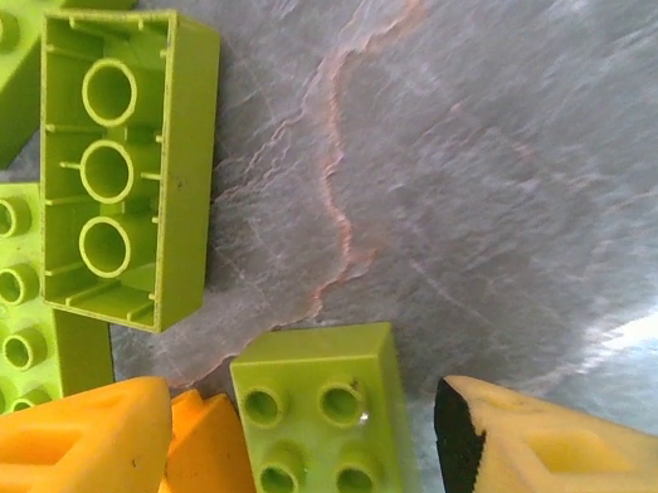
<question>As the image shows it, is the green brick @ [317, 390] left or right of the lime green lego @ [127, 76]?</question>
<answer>Right</answer>
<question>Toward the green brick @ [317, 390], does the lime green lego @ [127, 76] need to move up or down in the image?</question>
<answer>Down</answer>
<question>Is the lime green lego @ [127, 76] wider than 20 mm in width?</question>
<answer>Yes</answer>
